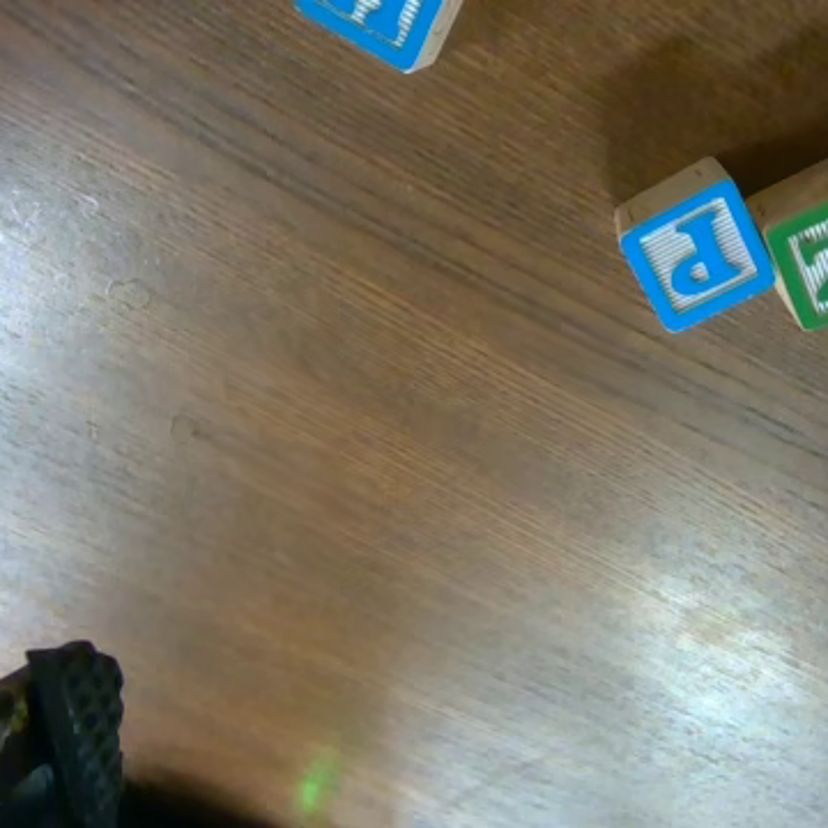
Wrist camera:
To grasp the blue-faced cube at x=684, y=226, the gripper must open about 0.029 meters.
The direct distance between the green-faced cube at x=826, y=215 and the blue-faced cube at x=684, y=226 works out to 0.033 meters.
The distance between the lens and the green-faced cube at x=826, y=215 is 0.174 meters.
